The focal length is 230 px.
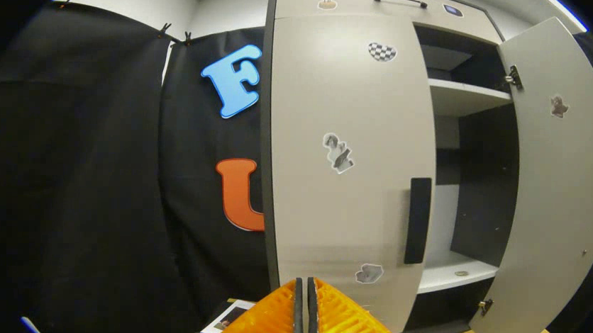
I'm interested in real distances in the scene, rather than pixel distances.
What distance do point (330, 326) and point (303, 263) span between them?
0.834ft

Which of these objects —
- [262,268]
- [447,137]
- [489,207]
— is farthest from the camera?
[262,268]

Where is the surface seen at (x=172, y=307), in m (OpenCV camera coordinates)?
(-0.501, 0.603, 0.624)

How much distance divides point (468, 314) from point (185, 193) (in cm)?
98.9

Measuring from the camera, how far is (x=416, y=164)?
289 mm

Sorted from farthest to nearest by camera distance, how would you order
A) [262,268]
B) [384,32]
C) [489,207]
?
[262,268] > [489,207] > [384,32]

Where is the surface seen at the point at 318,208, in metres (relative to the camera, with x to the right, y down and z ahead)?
(0.030, 0.065, 0.301)

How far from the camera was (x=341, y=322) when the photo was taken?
7.0 cm

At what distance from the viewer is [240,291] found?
756mm

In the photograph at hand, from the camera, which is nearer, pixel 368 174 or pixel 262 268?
pixel 368 174

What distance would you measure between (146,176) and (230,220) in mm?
351

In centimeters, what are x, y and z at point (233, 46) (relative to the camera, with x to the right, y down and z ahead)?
(-25.2, -54.4, 75.9)

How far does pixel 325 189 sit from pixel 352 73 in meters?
0.193

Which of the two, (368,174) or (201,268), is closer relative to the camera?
(368,174)

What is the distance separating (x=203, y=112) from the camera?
0.763 meters

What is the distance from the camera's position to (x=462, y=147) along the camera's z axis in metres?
0.500

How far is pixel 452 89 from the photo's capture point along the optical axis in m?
0.292

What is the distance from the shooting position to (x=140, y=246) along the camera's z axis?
23.06 inches

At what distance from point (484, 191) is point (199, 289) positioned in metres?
1.072

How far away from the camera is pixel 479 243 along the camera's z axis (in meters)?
0.385

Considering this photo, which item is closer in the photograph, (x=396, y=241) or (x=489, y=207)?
(x=396, y=241)

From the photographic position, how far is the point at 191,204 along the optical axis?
755 millimetres

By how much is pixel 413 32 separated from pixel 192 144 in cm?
75.6
